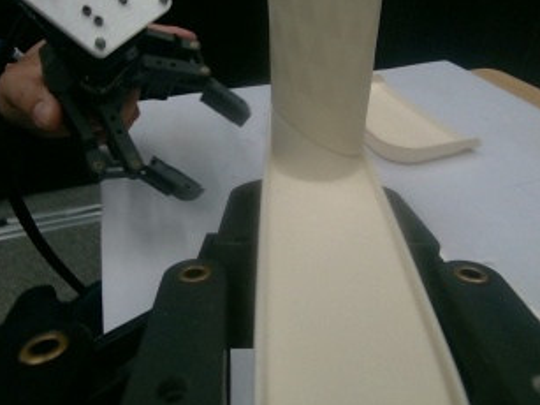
Tell me: pixel (528, 328) or the brush at (322, 210), which is nearer the camera?
=> pixel (528, 328)
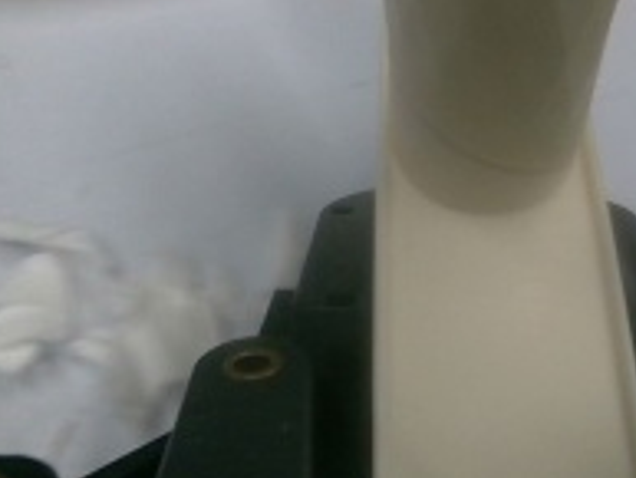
Tell me: the cream brush handle at (509, 334) or pixel (631, 143), which is nearer the camera?
=> cream brush handle at (509, 334)
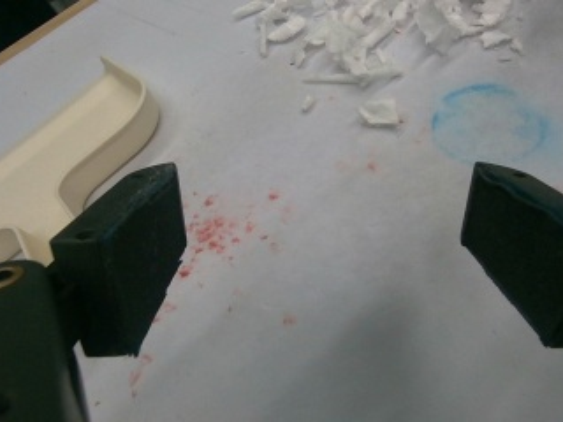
Tell me: pixel (435, 108) or the dustpan at (44, 166), which is nearer the camera?
=> pixel (435, 108)
